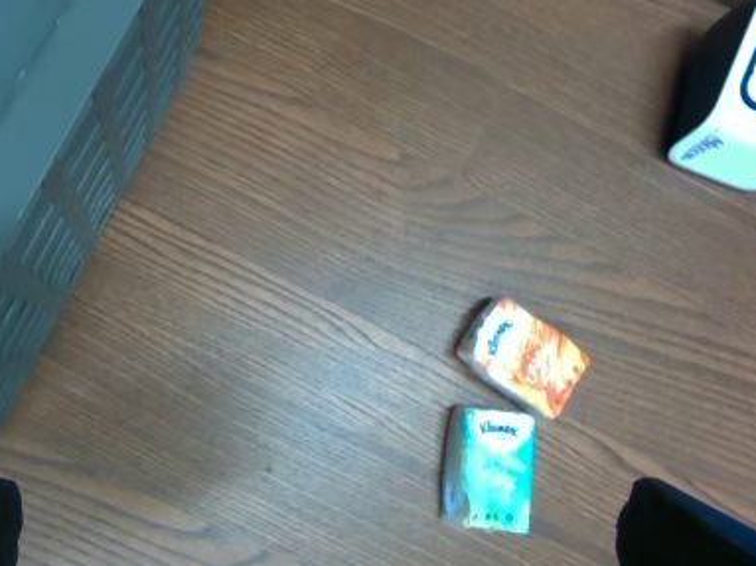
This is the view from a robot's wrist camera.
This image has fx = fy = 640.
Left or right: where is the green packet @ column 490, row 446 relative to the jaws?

Right

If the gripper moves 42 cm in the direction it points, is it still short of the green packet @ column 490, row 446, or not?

No

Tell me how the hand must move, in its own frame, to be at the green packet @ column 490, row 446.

11.1 cm right, 20.2 cm down, 24.7 cm forward

